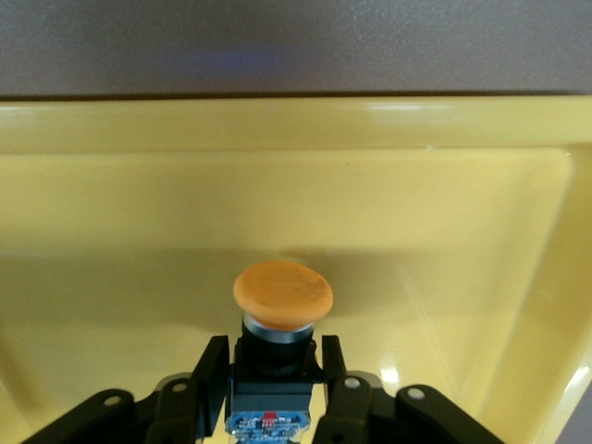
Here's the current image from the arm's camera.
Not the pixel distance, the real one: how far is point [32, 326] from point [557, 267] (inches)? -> about 10 inches
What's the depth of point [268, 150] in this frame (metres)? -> about 0.14 metres
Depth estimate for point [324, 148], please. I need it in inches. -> about 6 inches
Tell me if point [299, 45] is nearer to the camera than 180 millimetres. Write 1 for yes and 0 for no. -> 1
